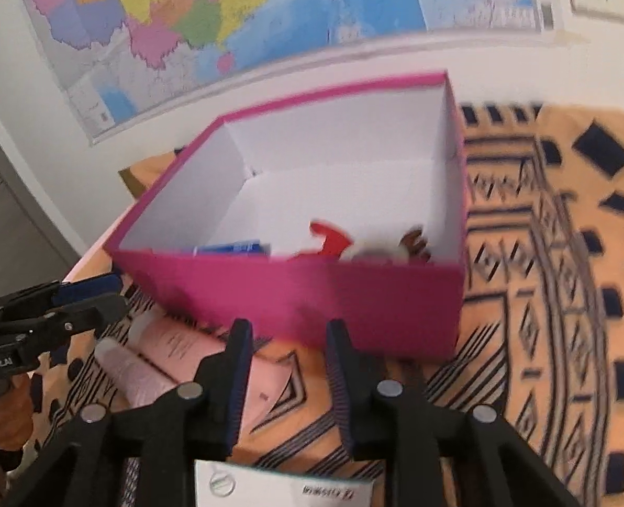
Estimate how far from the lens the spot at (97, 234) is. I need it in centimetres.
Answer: 109.3 cm.
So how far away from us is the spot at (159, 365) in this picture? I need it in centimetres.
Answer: 24.6 cm.
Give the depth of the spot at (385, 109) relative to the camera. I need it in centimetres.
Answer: 31.4 cm.
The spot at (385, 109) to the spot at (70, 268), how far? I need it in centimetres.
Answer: 154.1 cm.
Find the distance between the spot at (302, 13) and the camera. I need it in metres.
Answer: 0.304 m.
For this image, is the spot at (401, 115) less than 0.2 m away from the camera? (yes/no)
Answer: No.
